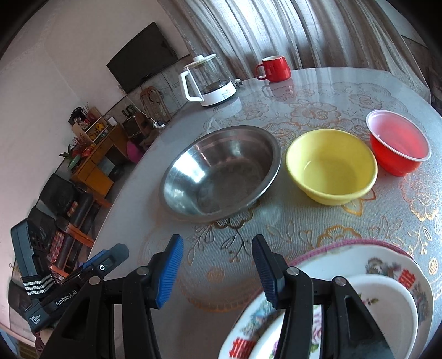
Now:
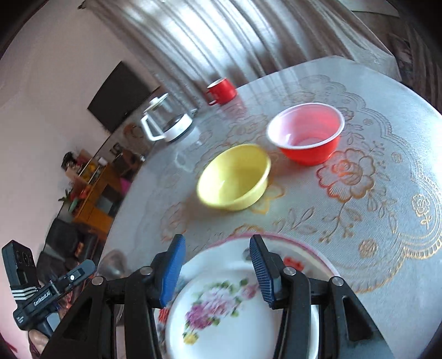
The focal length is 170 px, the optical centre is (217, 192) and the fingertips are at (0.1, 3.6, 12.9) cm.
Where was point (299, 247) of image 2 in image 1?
[412, 258]
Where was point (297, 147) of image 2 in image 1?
[400, 154]
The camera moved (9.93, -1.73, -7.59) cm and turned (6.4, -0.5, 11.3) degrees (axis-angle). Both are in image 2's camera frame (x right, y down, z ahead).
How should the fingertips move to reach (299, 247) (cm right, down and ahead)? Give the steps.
In image 1: (412, 258)
Lens distortion: too large to triangulate
Estimated depth: about 12.4 cm
Right of the camera: about 6.8 cm
Down from the camera: about 4.5 cm
Offset = (right, down, depth) - fingertips = (6.8, 4.5, 12.4) - (0.1, 3.6, 12.9) = (6.7, 0.9, -0.5) cm
Would the fingertips close on that exact spot? no
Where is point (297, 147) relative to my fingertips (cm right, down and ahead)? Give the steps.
In image 1: (400, 154)
Lens distortion: too large to triangulate
Estimated depth: about 17.0 cm
Right of the camera: about 9.0 cm
Down from the camera: about -5.1 cm
Offset = (right, down, depth) - fingertips = (9.0, -5.1, 17.0) - (0.1, 3.6, 12.9) = (8.9, -8.7, 4.1) cm
Would the fingertips close on that exact spot? no
